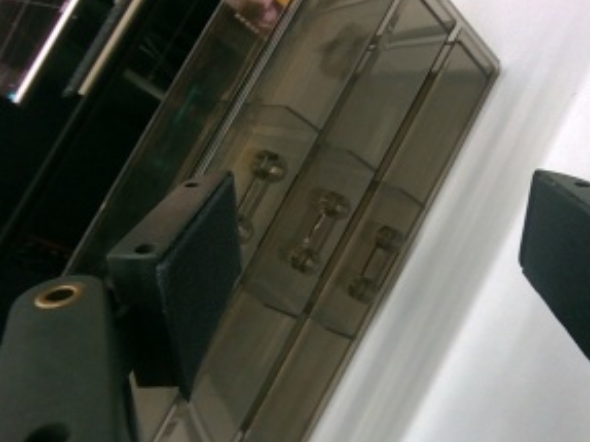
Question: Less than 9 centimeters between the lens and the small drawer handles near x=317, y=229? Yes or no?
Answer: no

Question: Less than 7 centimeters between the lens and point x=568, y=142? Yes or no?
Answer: no

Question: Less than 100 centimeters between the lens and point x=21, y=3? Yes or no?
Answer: no

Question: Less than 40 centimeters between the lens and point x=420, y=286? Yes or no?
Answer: yes

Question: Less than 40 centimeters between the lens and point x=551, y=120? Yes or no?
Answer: yes

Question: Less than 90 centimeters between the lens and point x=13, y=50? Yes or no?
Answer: no

